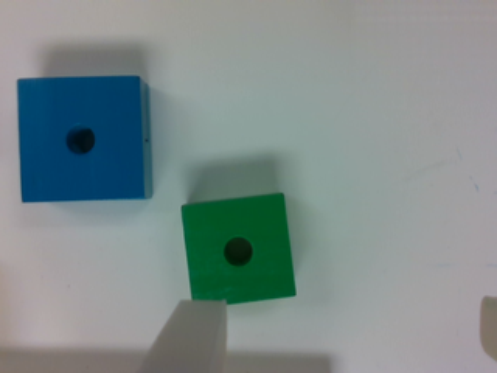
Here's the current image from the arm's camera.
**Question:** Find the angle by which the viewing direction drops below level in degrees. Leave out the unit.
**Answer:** 89

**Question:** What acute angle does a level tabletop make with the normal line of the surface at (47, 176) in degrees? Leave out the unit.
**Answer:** 88

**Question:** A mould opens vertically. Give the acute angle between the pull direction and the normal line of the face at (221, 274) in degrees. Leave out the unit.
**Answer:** 1

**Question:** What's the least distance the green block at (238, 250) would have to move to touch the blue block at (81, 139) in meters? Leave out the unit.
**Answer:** 0.021

